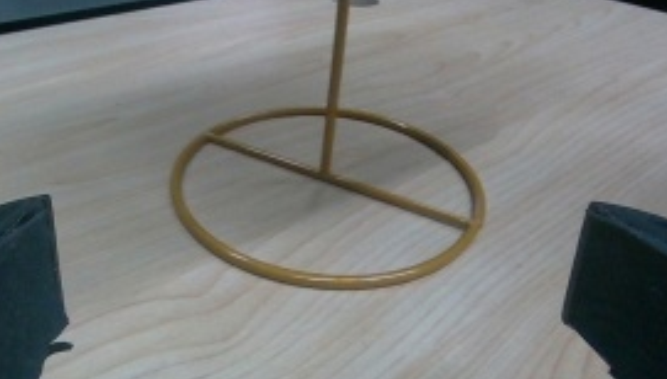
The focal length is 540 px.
The distance between the lens and point column 3, row 23 is 154.9 centimetres.
The distance between the lens and point column 129, row 25 is 46.3 centimetres.
The distance between the lens and point column 72, row 156 is 28.2 centimetres.
The distance between the lens and point column 392, row 237 is 25.1 centimetres.
The distance between the lens and point column 372, row 321 is 20.8 centimetres.
The distance between the lens and point column 446, row 289 is 22.7 centimetres.
The direct distance between point column 446, row 289 and point column 392, row 237 works out to 3.6 centimetres.
